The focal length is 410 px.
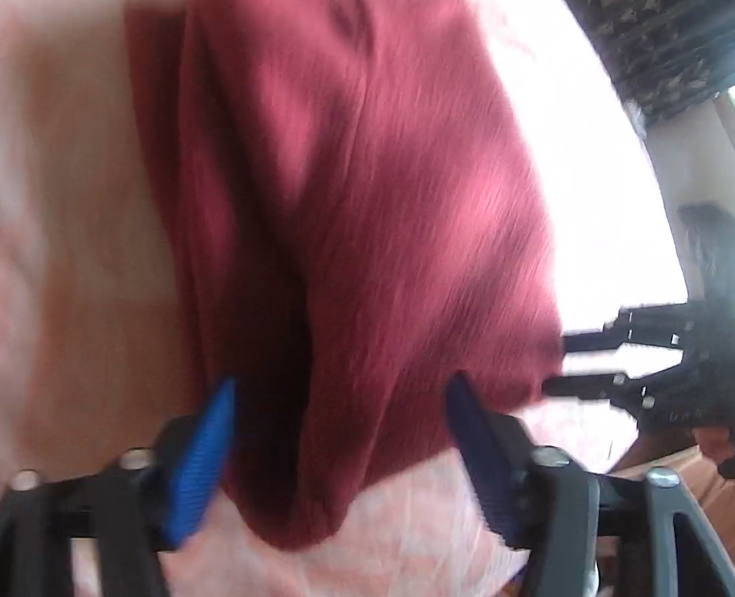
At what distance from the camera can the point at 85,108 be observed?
5.56 inches

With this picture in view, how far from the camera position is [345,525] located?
18.1 cm

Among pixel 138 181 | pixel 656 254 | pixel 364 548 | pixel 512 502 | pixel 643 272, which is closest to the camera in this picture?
pixel 512 502

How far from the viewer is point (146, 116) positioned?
156 mm

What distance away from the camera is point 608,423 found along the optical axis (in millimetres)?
348

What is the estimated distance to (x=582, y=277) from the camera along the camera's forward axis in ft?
1.199

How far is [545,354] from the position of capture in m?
0.213

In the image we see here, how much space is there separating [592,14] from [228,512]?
2.842 metres

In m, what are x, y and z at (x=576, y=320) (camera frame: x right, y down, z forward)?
(0.194, 0.023, 0.345)

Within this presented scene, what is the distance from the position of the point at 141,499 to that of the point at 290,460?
0.272 ft

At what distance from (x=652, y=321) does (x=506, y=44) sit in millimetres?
362

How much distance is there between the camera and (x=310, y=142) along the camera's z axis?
0.138 meters

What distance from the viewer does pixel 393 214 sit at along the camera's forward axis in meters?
0.148

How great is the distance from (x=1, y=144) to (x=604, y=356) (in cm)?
49.4

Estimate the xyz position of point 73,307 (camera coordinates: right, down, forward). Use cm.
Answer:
(-11.5, 0.5, 13.1)

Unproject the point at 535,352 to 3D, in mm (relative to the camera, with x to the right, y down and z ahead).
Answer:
(90, 30, 207)

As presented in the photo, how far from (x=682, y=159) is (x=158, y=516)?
8.452 feet

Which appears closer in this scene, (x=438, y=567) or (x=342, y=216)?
(x=342, y=216)

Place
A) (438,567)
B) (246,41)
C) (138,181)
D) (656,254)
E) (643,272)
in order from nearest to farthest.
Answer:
(246,41) < (138,181) < (438,567) < (643,272) < (656,254)

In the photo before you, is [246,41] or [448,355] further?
[448,355]

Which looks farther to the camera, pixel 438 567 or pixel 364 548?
pixel 438 567

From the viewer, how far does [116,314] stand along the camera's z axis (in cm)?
14.1

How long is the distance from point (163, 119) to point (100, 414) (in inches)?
5.22
